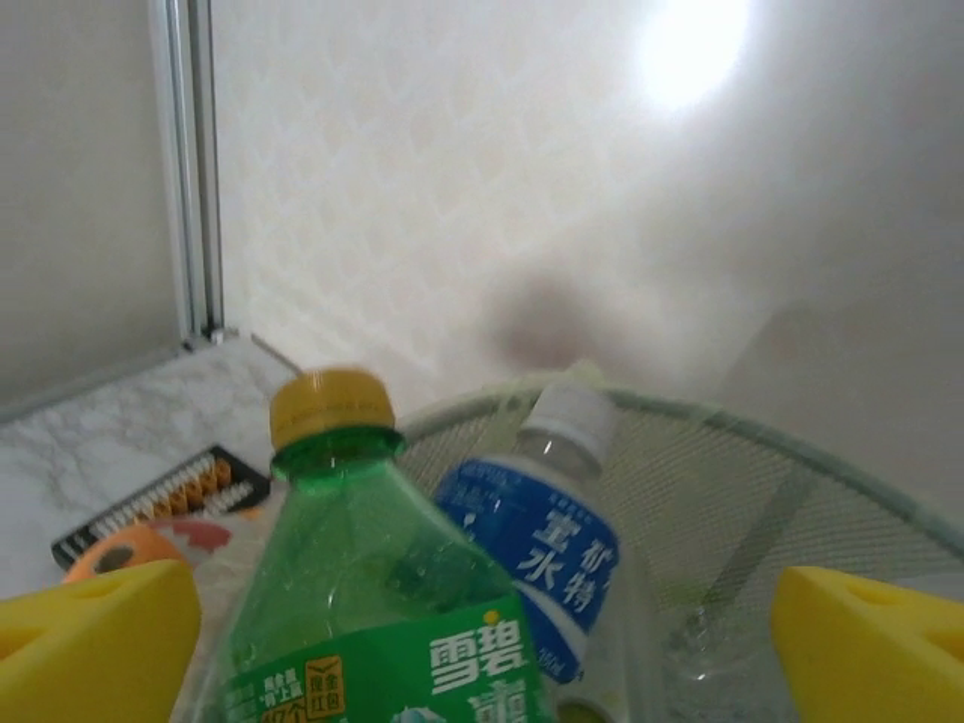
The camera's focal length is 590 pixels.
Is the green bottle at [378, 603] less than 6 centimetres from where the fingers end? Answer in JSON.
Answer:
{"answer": true}
